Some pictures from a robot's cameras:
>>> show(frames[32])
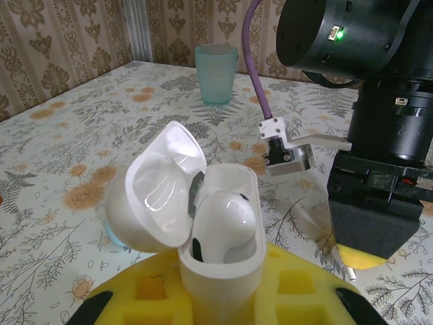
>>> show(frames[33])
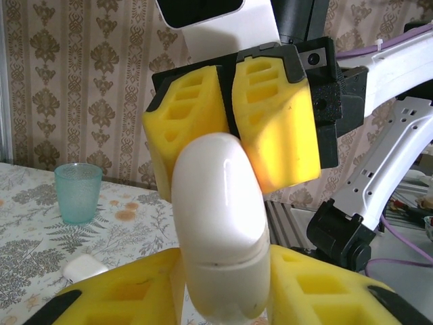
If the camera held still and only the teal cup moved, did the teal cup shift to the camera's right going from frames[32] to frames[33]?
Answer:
No
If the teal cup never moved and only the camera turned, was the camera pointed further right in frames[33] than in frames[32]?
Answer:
Yes
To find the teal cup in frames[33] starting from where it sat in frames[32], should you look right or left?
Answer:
Left
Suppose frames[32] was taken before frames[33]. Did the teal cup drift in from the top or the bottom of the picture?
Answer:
The top
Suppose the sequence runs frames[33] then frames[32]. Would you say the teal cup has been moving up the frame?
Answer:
Yes
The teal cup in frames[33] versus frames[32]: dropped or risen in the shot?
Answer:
Dropped
